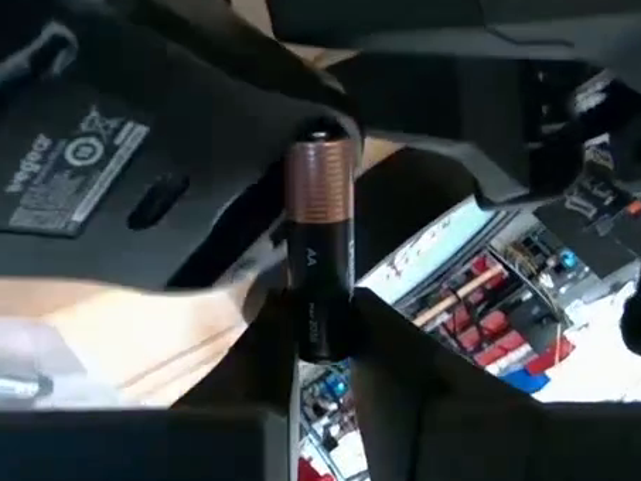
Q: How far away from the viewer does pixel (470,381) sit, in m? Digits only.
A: 0.065
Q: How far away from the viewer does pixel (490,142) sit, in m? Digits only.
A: 0.143
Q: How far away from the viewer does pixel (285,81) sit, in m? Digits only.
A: 0.080
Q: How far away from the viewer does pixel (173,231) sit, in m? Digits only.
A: 0.088
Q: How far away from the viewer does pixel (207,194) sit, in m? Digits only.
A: 0.087
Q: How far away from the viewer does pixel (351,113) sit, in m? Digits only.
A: 0.090
